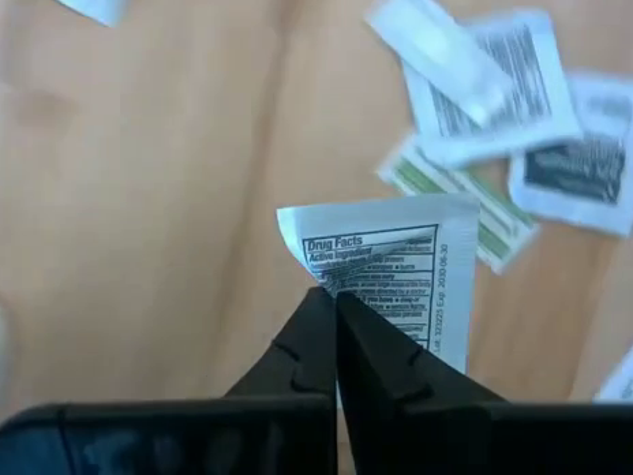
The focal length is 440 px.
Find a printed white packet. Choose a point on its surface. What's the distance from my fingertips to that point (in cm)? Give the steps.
Where the fingertips would meet: at (339, 310), depth ≈ 11.0 cm
Printed white packet: at (575, 180), depth ≈ 16.7 cm
Ahead = object depth - fingertip depth = 16.7 - 11.0 = 5.7 cm
Right of the fingertips ≈ 9.5 cm
Down from the fingertips ≈ -3.9 cm
Distance = √(ahead² + right² + down²) = √(5.7² + 9.5² + (-3.9)²) = 11.7 cm
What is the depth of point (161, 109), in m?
0.176
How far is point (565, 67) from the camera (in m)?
0.165
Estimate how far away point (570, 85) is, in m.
0.165
